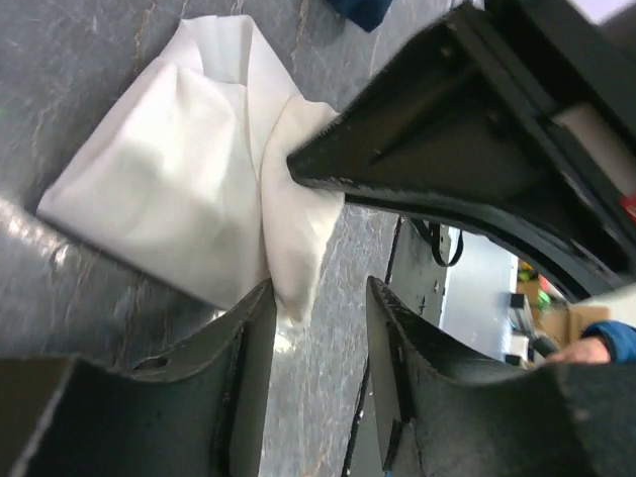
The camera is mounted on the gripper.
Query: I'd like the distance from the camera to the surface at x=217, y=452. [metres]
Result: 0.069 m
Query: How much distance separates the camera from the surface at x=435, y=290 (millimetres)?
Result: 336 mm
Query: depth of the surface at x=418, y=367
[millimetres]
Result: 71 mm
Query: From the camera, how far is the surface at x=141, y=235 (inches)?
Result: 4.5 in
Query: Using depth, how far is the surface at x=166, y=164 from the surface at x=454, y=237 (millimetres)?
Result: 315 mm
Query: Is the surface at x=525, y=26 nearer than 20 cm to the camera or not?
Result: yes
